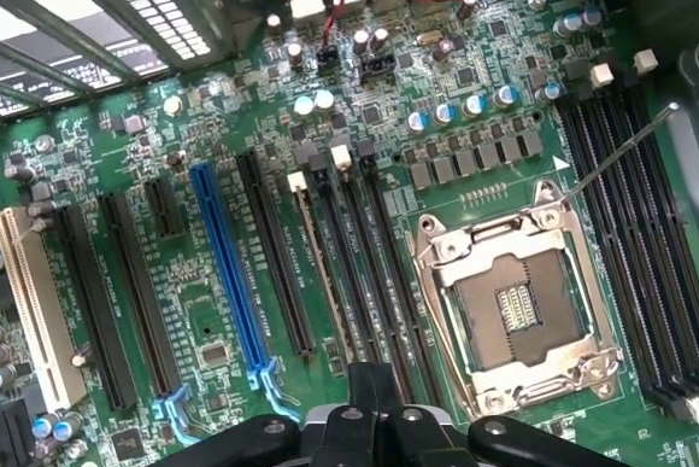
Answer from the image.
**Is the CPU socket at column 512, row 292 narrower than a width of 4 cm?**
nope

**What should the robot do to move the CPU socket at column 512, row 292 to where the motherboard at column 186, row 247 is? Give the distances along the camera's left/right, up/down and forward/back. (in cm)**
14.6 cm to the left, 2.0 cm up, 0.3 cm back

